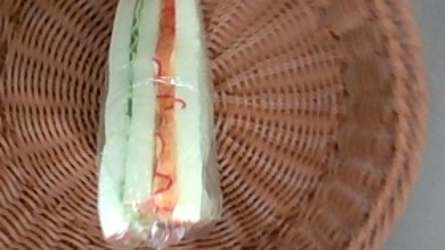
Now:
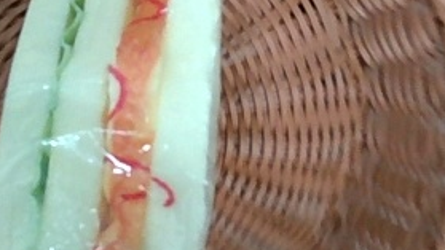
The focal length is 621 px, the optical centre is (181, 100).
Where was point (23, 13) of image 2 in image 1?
[109, 35]
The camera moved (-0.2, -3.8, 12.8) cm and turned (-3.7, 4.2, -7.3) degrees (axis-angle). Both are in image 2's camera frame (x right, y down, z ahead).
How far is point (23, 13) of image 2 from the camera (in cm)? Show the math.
Same point in image 1: (109, 35)
Lens distortion: small
Without the rotation = (109, 35) rotated by (3.7, -4.2, 7.3) degrees = (73, -18)
Parallax in x = 73 - 23 = 50 px
Pixels from centre = 73 - 181 = -108 px
Depth = (focal length × move right - pixels from centre × move ahead) / parallax = (621 × (-0.2) - (-108) × 12.8) / 50 = (-124.2 - (-1382.4)) / 50 = 1258.2 / 50 = 25.2 cm
